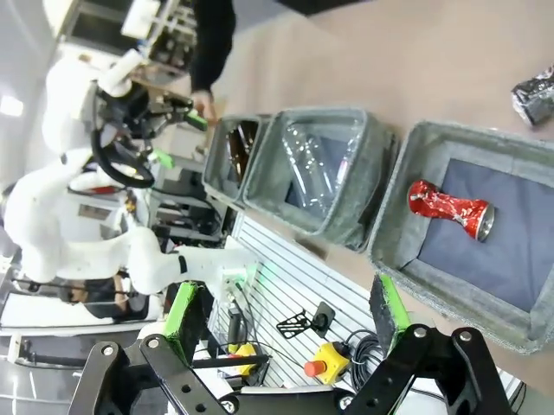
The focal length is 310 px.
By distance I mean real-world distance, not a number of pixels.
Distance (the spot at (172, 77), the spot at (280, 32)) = 144.4 inches
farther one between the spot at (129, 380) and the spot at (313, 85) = the spot at (313, 85)
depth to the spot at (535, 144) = 10.4 inches
